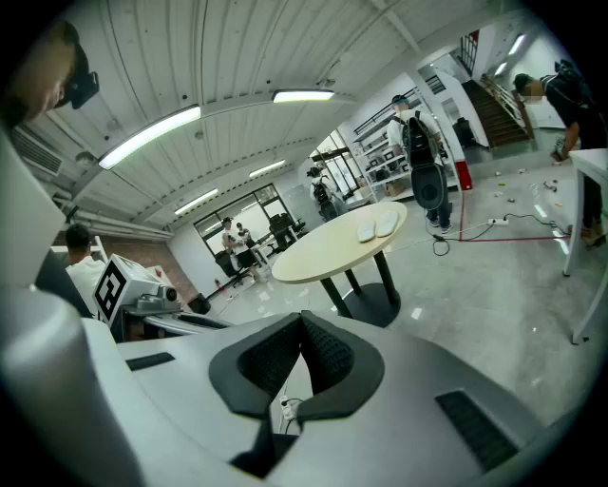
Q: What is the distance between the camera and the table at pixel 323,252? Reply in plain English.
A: Measured from the camera, the table at pixel 323,252 is 0.80 m away.
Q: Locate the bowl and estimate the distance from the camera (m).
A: No bowl in view, so I can't say.
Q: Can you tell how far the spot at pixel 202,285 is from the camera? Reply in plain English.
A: From where the picture was taken, the spot at pixel 202,285 is about 4.43 m away.
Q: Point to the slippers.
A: 387,224
